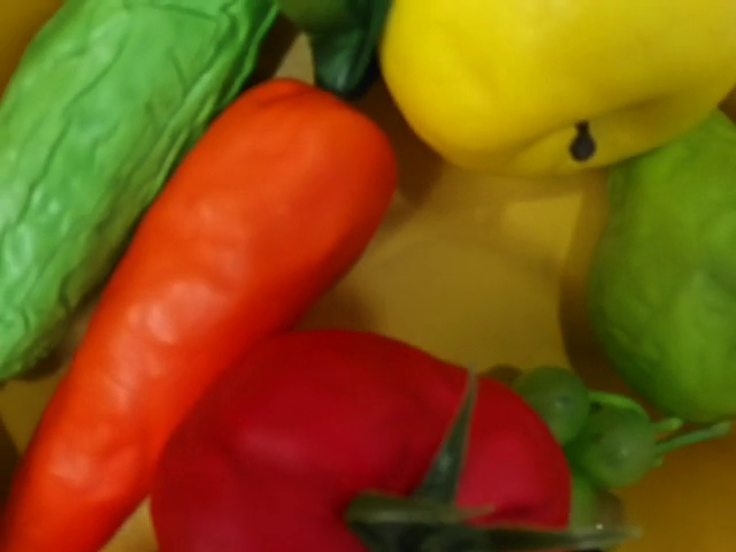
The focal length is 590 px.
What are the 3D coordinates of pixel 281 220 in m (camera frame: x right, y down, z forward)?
(-0.015, -0.010, 0.107)

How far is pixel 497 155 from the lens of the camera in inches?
4.39

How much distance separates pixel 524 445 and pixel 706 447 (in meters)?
0.09

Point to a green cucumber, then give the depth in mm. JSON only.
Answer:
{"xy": [105, 150], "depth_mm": 104}

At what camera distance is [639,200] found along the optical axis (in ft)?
0.41

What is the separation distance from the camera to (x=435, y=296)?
0.16 m

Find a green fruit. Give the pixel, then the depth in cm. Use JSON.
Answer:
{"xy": [677, 288], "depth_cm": 11.1}

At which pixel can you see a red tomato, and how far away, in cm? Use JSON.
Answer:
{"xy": [334, 449], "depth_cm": 8.1}

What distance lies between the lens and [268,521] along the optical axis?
0.07 meters

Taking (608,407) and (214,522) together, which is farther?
(608,407)

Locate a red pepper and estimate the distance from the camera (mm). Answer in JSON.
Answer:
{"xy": [207, 299], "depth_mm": 107}

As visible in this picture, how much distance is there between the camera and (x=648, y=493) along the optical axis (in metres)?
0.15

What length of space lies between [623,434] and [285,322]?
3.06 inches

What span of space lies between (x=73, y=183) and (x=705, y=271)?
125 mm

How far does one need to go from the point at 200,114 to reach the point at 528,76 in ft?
0.21

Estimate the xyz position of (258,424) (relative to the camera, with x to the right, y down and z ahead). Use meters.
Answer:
(-0.015, 0.022, 0.083)

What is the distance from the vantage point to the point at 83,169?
0.338 feet

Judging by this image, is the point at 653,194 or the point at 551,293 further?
the point at 551,293

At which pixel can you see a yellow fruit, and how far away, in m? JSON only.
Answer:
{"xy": [542, 81], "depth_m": 0.091}

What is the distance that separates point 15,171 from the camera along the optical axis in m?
0.10

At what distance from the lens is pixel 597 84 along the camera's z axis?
0.294ft

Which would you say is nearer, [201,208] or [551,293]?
[201,208]
